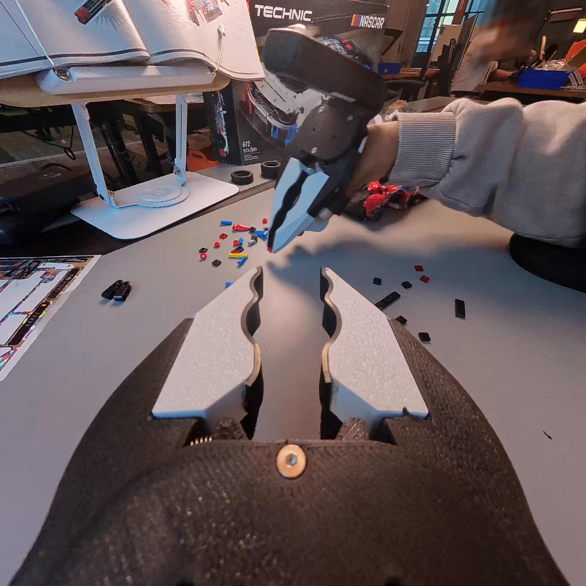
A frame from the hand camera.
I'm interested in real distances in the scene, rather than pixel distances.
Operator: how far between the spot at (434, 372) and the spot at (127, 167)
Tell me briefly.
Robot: I get 204.4 cm.
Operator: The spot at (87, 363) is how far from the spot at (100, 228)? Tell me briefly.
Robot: That's roughly 22.6 cm.
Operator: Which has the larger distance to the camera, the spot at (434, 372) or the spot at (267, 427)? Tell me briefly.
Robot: Probably the spot at (267, 427).
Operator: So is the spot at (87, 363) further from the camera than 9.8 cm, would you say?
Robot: yes
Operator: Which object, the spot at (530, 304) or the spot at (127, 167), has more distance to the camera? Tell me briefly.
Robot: Probably the spot at (127, 167).
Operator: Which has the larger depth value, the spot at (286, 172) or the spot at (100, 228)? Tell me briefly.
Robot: The spot at (100, 228), by depth.
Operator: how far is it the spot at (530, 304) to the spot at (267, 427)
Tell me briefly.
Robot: Roughly 29.3 cm.
